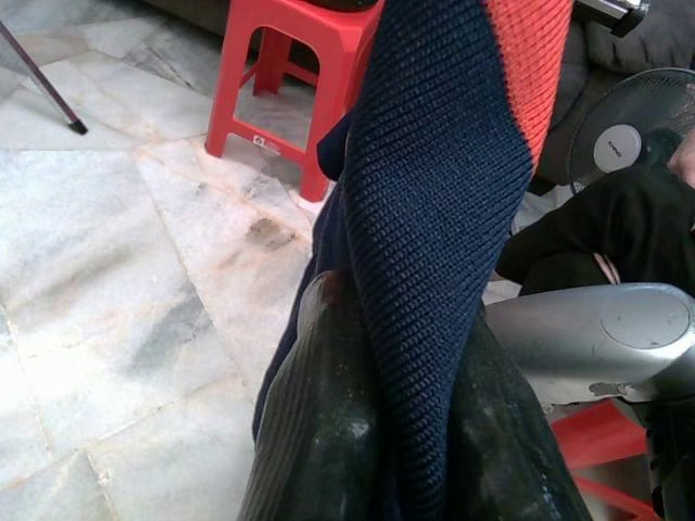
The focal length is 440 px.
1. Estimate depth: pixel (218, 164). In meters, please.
Along the camera's viewing axis, pixel (218, 164) is 1.120 meters out.
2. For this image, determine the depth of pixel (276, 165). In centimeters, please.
Looking through the camera, pixel (276, 165) is about 118.4 centimeters away.
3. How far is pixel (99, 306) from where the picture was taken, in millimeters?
The camera is separated from pixel (99, 306) by 830 millimeters.
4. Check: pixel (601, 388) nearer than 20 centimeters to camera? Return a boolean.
False
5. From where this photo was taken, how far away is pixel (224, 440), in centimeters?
The z-distance from the camera to pixel (224, 440) is 77.8 centimeters.
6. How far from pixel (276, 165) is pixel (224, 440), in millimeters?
As the crow flies, pixel (224, 440) to pixel (276, 165) is 709 millimeters.
